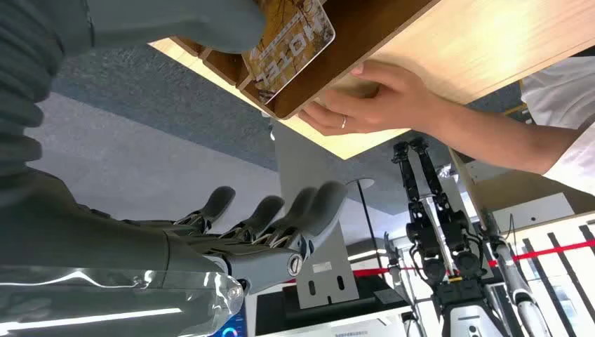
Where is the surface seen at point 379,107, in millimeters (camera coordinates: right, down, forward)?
(102, -80, 373)

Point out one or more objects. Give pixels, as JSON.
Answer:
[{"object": "card", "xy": [288, 42]}]

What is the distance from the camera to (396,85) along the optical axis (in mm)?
369

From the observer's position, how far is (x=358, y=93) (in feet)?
1.39

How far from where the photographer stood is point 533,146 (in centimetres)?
41.6

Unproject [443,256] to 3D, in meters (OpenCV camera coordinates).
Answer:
(0.819, 0.467, 1.670)

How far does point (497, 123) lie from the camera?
0.41 meters

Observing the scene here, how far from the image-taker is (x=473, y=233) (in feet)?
5.77

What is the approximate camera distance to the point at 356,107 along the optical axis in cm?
36.7

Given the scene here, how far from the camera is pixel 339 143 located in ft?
1.71

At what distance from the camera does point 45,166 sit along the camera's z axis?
5.377ft
